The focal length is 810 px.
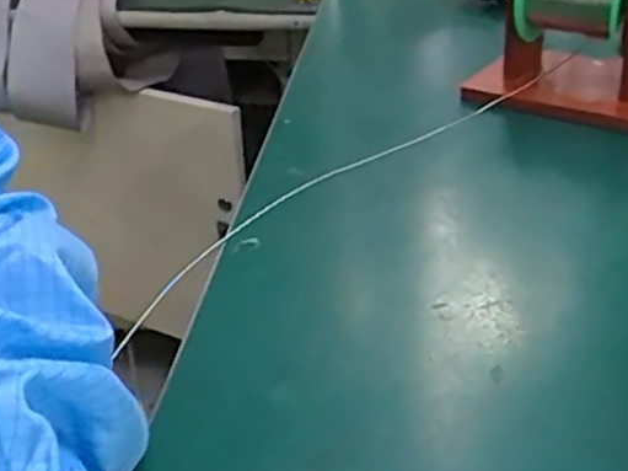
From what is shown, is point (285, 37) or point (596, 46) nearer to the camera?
point (596, 46)

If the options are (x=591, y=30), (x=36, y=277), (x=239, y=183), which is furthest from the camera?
(x=239, y=183)

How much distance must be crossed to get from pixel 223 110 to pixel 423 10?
367mm

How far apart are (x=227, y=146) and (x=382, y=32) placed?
407 mm

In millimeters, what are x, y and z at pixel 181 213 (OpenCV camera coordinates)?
(-181, -31, 1113)

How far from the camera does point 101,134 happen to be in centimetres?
111.6

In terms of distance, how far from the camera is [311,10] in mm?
952

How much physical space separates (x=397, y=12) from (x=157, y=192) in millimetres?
465

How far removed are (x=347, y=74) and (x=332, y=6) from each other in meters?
0.123

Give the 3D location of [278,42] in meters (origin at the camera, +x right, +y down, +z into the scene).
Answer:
(-0.051, -0.274, 1.139)

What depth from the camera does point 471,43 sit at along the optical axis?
108.0 cm

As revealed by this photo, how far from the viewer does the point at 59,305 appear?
299 millimetres

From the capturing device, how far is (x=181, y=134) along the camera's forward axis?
3.439 feet

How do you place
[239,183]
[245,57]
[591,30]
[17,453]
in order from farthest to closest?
[245,57] > [239,183] > [591,30] > [17,453]

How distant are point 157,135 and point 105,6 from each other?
17.5cm

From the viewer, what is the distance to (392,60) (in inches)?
50.09

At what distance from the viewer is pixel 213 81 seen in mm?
1159

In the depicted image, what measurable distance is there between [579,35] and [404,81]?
71.0cm

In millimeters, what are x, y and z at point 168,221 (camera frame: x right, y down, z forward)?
(-200, -19, 1129)

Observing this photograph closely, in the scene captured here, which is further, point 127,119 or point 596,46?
point 127,119

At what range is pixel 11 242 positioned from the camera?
0.981 ft

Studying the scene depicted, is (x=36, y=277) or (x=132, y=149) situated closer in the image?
(x=36, y=277)

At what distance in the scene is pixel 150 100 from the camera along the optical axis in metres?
1.048
